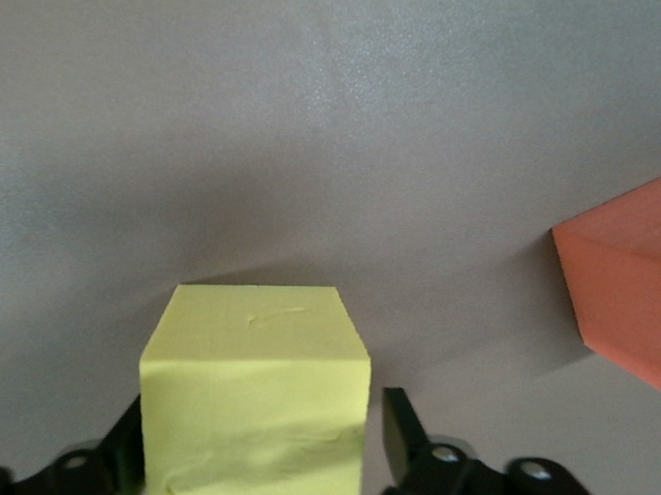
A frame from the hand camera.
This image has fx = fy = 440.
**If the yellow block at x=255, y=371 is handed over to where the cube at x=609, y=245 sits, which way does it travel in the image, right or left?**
right

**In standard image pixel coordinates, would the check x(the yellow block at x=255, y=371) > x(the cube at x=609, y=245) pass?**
no

